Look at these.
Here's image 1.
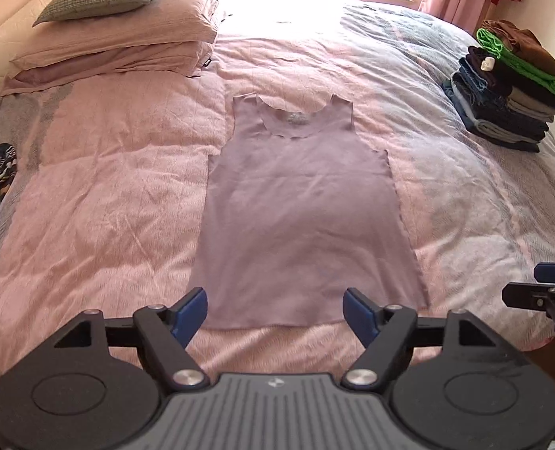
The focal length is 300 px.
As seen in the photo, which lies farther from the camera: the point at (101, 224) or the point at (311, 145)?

the point at (311, 145)

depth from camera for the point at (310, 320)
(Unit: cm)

38.4 cm

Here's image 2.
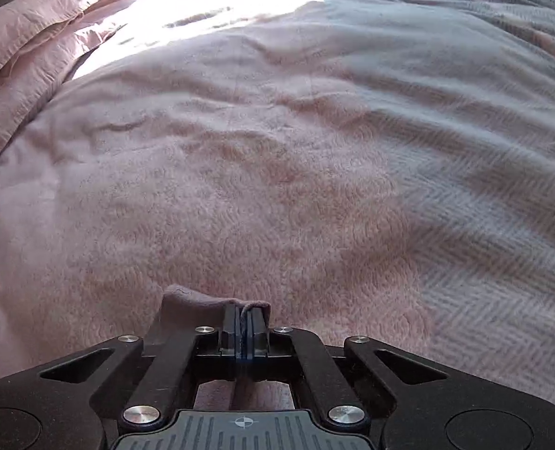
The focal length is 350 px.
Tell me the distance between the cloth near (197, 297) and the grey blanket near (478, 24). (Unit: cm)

39.4 cm

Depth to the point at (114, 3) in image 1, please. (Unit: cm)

52.8 cm

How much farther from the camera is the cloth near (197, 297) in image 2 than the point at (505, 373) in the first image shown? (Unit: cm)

9.7 cm

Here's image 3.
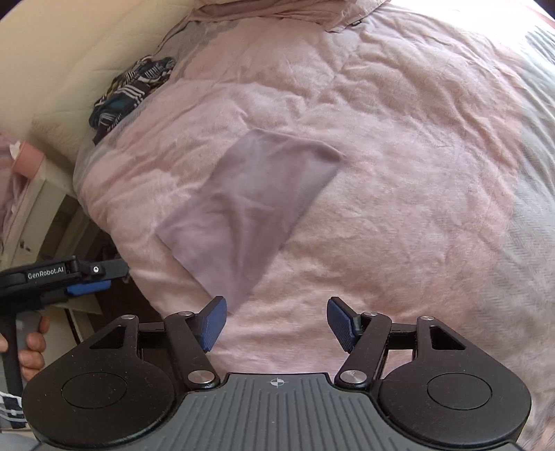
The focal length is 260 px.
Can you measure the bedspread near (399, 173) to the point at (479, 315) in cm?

20.3 cm

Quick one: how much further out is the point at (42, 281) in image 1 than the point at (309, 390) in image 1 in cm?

32.2 cm

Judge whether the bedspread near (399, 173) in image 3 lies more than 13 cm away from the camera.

yes

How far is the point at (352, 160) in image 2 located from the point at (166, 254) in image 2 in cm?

11.8 cm

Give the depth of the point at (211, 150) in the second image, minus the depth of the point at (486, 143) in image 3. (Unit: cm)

-4.6 cm

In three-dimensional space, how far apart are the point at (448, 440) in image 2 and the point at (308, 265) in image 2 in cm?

12.1 cm

